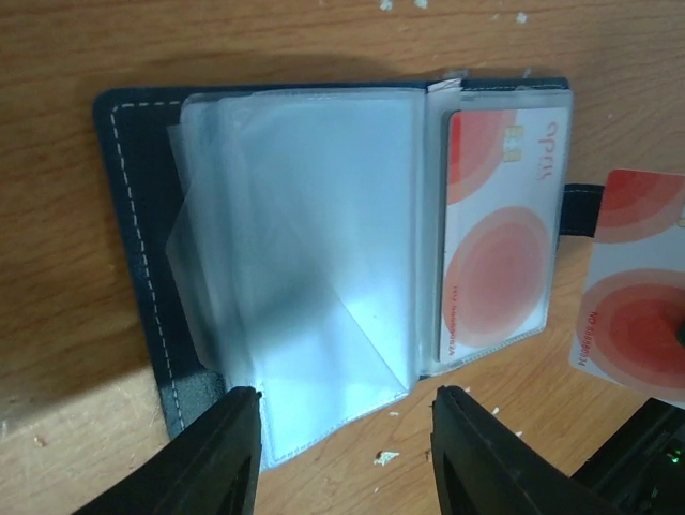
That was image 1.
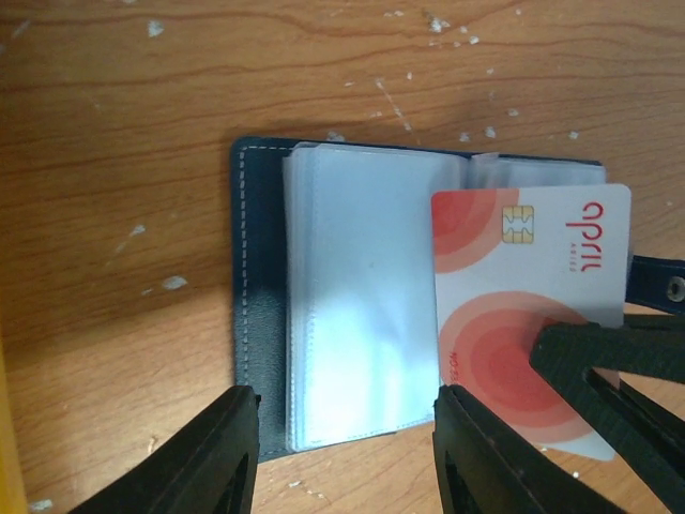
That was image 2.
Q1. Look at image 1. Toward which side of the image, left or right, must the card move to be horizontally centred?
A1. Left

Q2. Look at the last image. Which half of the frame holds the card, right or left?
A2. Right

